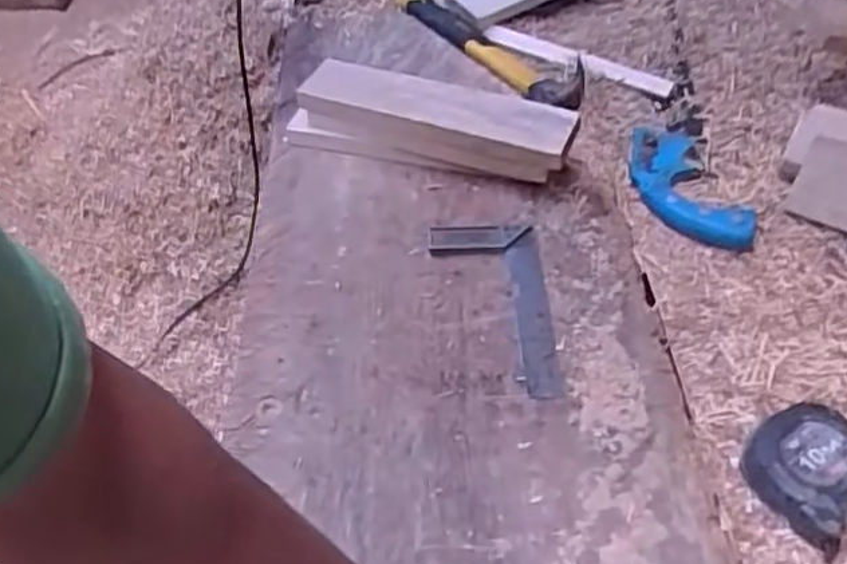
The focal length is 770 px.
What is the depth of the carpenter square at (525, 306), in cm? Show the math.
Edge pixels: (502, 225), (536, 399)
Actual size ≈ 15.1 cm
Size in the image = √((536 − 502)² + (399 − 225)²) = 177 px
Distance = focal length × actual size ÷ size in the image = 770 × 15.1 ÷ 177 = 65.7 cm
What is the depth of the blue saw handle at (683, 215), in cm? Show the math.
Edge pixels: (637, 127), (738, 251)
Actual size ≈ 15.3 cm
Size in the image = √((738 − 637)² + (251 − 127)²) = 160 px
Distance = focal length × actual size ÷ size in the image = 770 × 15.3 ÷ 160 = 73.6 cm
